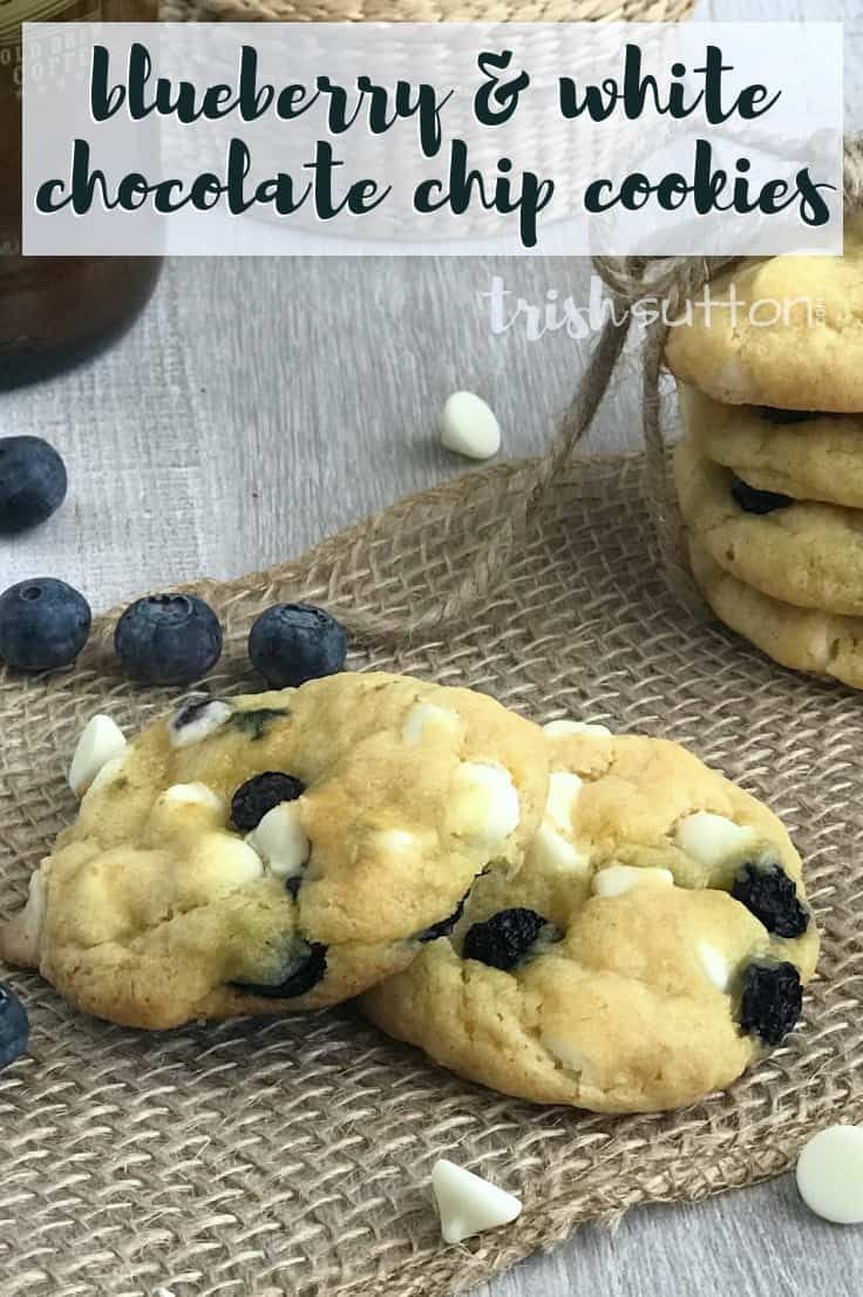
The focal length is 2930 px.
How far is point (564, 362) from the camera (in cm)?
56.2
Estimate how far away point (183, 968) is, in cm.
38.2
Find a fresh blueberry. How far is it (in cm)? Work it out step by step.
Position in the image: (168, 638)
Opposite edges: (114, 643), (221, 635)
Apparent span = sqrt((221 - 114)^2 + (643 - 635)^2) = 107 px
Physical span: about 1.7 cm
Depth = focal length * physical span / apparent span = 2930 * 1.7 / 107 = 46.6 cm
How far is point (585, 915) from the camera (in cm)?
38.5
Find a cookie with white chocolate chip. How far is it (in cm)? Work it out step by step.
Position in the image: (619, 939)
Opposite edges: (444, 1064), (779, 827)
Apparent span = sqrt((779 - 444)^2 + (1064 - 827)^2) = 410 px
Physical span: about 5.4 cm
Depth = focal length * physical span / apparent span = 2930 * 5.4 / 410 = 38.6 cm
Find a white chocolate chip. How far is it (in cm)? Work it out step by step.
Position in the image: (469, 1202)
Opposite edges: (433, 1183), (509, 1223)
Apparent span = sqrt((509 - 433)^2 + (1223 - 1183)^2) = 86 px
Physical span: about 1.1 cm
Depth = focal length * physical span / apparent span = 2930 * 1.1 / 86 = 37.5 cm
